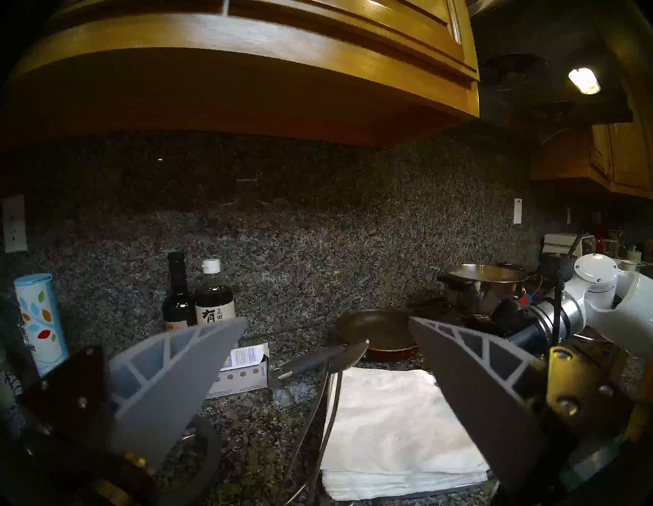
<question>Estimate how far from the lens the surface at x=359, y=463 is. (in mm) Tell me briefly.</question>
<answer>217 millimeters, roughly.</answer>
<question>How far is the surface at x=307, y=276 to the surface at x=359, y=463? (in mm) Tell me briefly.</question>
<answer>Approximately 428 millimeters.</answer>
<question>What's the z-distance of the surface at x=303, y=59 from the camera? (in mm) Tell me briefly.</question>
<answer>Around 261 millimeters.</answer>
